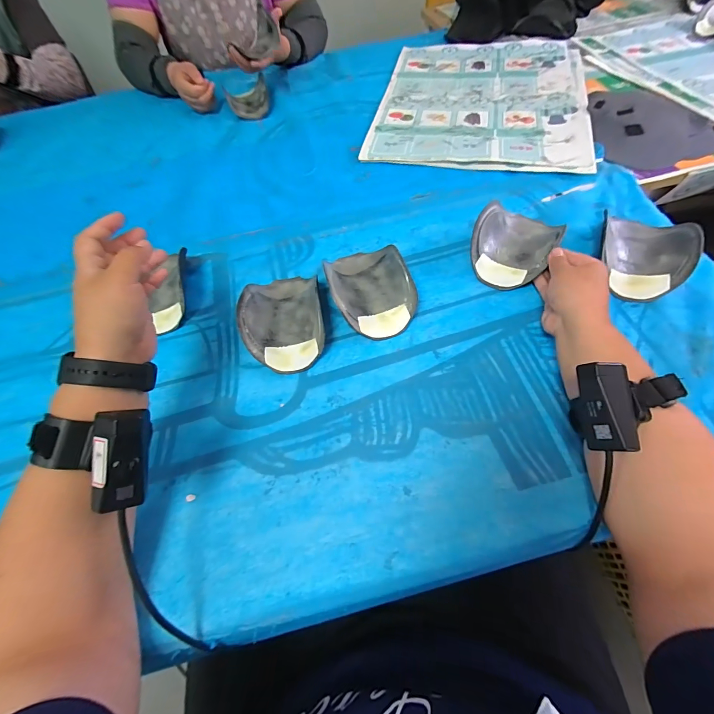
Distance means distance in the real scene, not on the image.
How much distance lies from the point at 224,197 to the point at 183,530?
54.6 cm

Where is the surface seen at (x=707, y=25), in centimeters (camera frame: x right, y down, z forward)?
(88.2, -83.3, 84.4)

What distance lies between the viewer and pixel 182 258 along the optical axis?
0.50m

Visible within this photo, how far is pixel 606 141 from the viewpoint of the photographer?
60.7 centimetres

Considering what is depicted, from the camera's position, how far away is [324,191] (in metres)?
0.59

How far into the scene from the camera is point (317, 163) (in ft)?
2.10

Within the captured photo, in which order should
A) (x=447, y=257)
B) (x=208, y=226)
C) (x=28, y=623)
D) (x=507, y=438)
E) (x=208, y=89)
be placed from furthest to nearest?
(x=208, y=89) → (x=208, y=226) → (x=447, y=257) → (x=507, y=438) → (x=28, y=623)

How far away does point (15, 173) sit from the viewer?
78.9cm

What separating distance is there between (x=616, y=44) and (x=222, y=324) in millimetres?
1166

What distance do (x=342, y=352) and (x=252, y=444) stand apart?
0.480 ft

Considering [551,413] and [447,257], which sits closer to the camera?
[551,413]

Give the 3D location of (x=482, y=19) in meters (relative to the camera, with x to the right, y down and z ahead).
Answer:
(0.338, -0.909, 0.904)

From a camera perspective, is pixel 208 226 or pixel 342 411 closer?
pixel 342 411

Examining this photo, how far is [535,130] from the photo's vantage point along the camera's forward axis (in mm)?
636

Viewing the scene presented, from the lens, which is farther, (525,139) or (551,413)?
(525,139)

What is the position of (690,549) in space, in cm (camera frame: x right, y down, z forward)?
(23.9, 13.7, 24.0)

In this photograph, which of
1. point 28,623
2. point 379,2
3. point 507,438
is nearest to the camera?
point 28,623

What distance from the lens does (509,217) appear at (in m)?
0.50

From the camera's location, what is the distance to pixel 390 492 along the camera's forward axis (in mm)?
320

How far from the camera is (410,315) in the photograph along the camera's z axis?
420 mm

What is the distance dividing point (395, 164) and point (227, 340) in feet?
1.47

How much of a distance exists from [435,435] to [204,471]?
0.799ft

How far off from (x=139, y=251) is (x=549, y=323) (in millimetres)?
410
